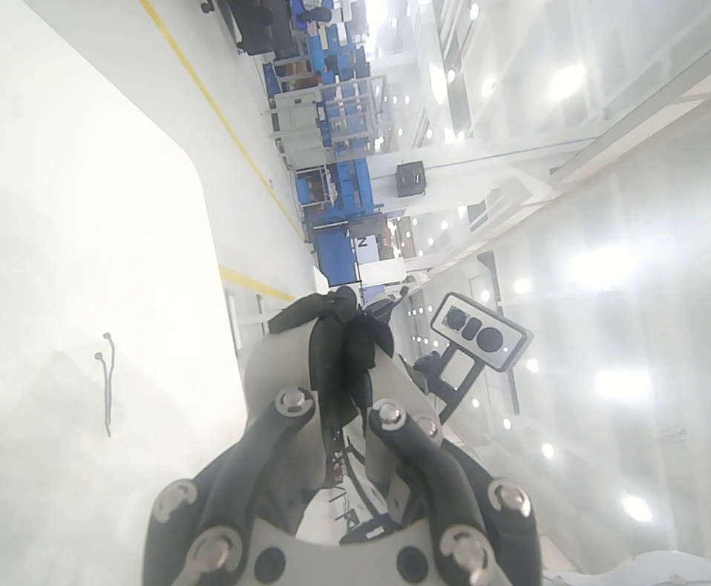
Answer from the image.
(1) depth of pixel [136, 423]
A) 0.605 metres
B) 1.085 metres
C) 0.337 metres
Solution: C
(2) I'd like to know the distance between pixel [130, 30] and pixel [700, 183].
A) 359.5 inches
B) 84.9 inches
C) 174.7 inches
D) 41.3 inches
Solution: C
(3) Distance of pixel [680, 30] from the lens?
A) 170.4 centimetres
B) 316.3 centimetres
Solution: B
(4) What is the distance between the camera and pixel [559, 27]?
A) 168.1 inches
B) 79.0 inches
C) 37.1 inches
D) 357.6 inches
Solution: A
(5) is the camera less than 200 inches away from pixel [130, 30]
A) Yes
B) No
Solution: A
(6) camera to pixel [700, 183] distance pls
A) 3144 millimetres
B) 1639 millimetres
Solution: A
